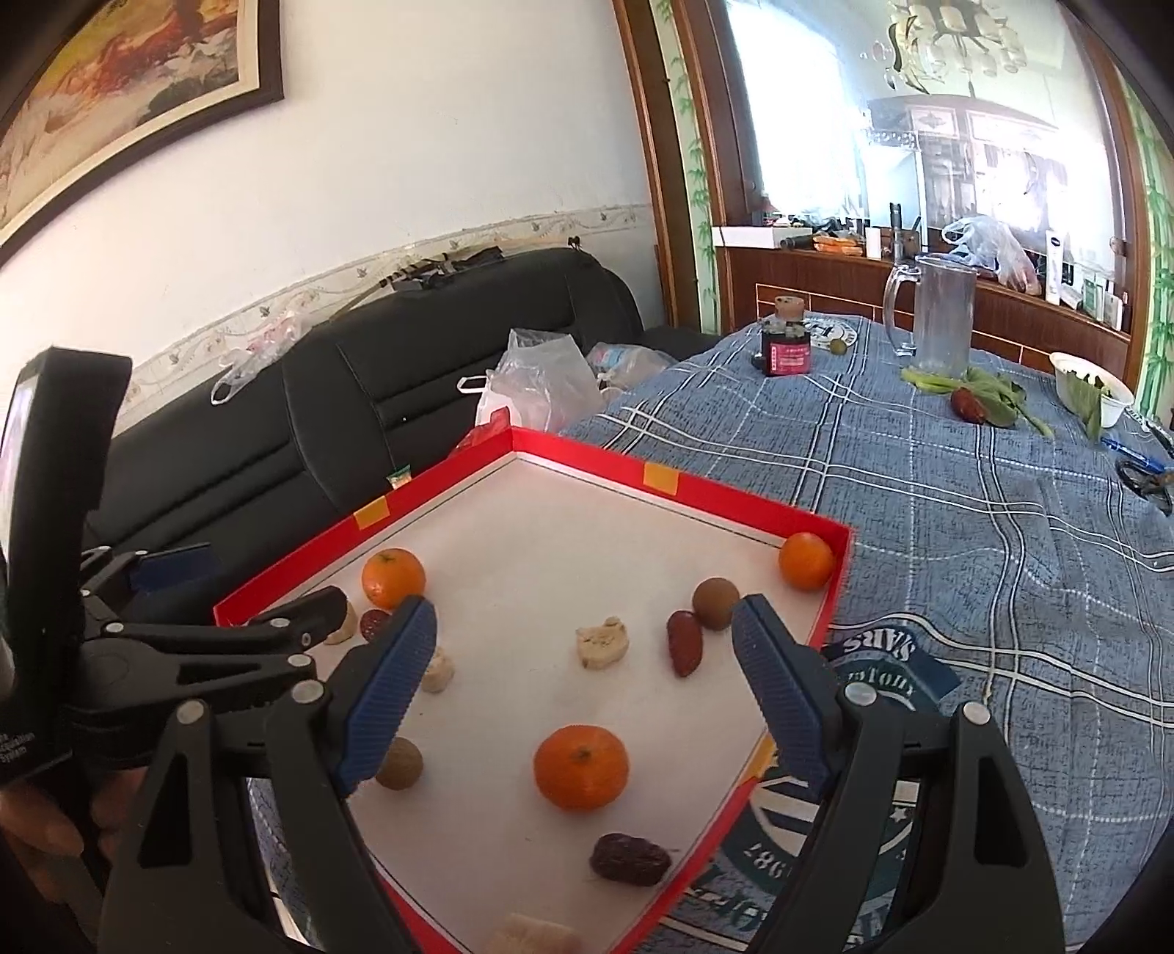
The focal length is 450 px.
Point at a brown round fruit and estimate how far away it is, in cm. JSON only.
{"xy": [715, 602], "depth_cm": 19.3}
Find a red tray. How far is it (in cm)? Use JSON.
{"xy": [741, 500], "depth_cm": 24.8}
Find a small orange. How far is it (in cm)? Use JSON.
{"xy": [805, 561], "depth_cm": 20.2}
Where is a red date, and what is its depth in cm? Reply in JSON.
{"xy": [630, 859], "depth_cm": 10.5}
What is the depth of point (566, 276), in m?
1.193
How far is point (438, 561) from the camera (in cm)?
25.7
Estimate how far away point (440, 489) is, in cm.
30.7
